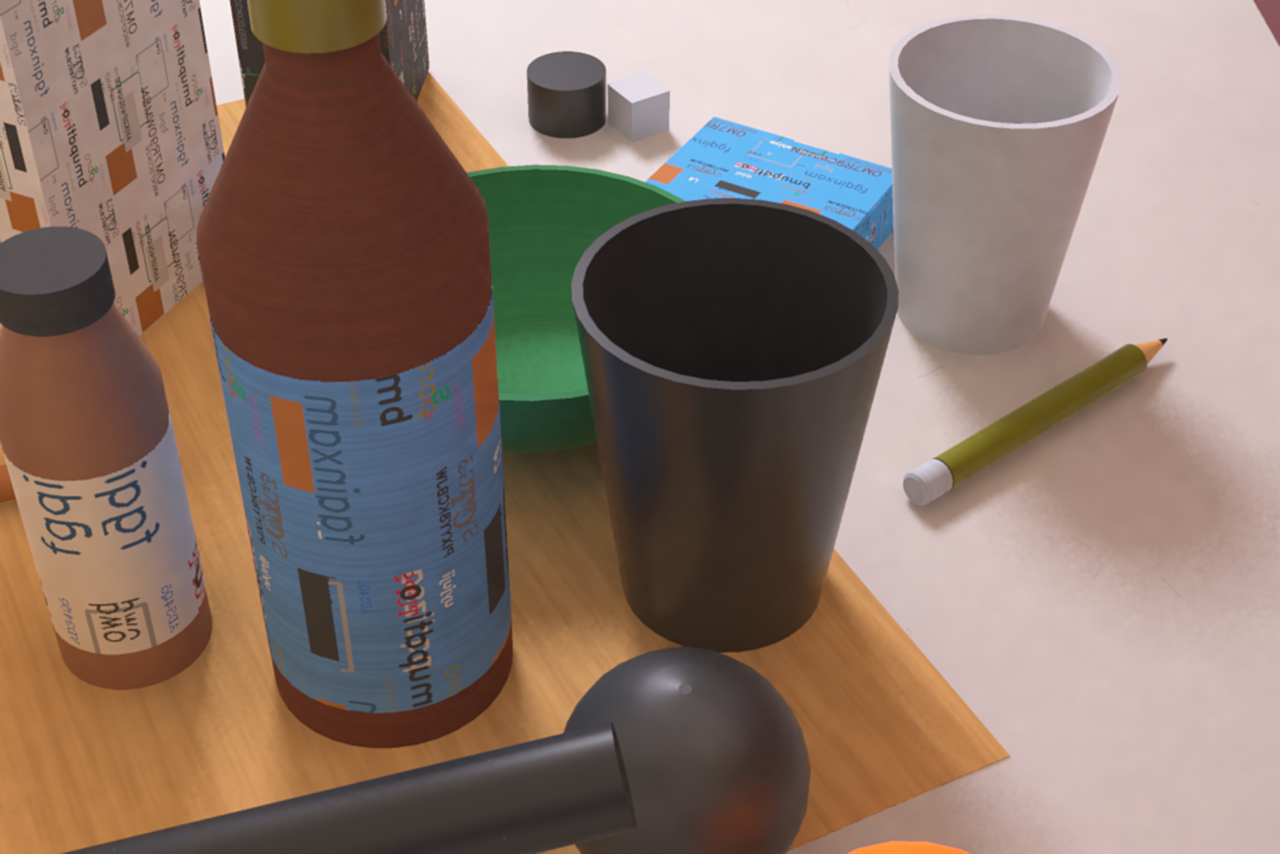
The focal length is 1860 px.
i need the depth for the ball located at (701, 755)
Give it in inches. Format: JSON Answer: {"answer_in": 17.4}
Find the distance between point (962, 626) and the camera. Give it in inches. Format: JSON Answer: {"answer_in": 22.0}
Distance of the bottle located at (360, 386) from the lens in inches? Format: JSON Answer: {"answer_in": 17.3}
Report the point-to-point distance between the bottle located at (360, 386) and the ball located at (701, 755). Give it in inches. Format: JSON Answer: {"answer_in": 4.7}
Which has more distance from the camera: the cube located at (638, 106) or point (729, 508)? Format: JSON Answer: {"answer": "cube located at (638, 106)"}
